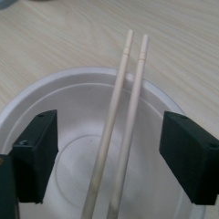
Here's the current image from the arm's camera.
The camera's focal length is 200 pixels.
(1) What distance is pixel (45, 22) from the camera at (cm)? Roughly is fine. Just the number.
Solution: 22
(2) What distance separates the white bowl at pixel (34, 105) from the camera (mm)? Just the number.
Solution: 134
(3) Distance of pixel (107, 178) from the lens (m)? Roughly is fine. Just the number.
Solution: 0.15
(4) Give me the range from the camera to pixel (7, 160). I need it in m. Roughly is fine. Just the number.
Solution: 0.06
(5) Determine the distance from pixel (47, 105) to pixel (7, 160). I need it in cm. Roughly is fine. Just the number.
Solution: 8
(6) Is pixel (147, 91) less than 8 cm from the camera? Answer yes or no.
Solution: No
